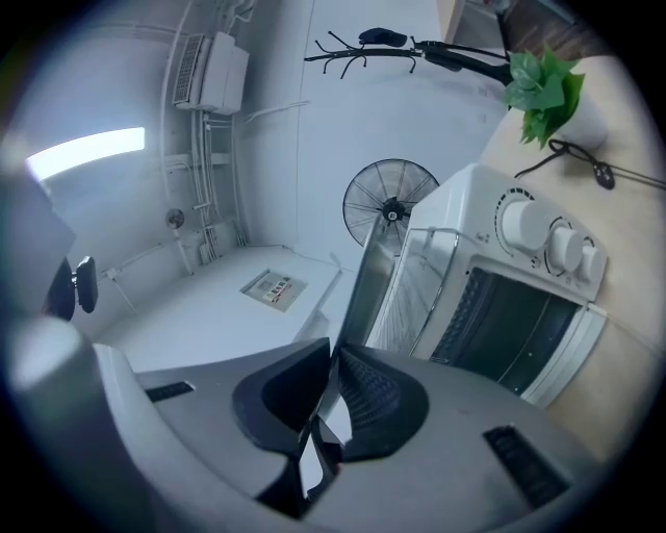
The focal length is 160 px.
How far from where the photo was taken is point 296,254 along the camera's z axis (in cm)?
207.6

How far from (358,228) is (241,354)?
127.8cm

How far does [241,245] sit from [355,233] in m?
1.844

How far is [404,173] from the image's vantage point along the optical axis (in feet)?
3.145

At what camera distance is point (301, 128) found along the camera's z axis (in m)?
1.358

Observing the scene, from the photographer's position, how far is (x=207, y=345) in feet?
2.872

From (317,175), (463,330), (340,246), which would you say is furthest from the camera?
(340,246)

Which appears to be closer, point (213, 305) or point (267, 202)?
point (213, 305)

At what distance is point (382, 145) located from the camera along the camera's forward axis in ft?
3.983

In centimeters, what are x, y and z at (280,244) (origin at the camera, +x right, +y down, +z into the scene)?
(-74.5, -22.6, 214.6)

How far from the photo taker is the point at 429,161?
114.3cm

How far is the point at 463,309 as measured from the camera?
300mm

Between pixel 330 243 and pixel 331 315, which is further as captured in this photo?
pixel 330 243

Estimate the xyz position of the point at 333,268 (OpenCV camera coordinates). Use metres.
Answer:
(0.004, 0.095, 1.869)

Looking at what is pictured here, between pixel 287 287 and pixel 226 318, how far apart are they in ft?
2.124

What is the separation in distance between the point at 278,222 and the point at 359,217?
1224mm

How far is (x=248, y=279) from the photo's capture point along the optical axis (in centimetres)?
155.9
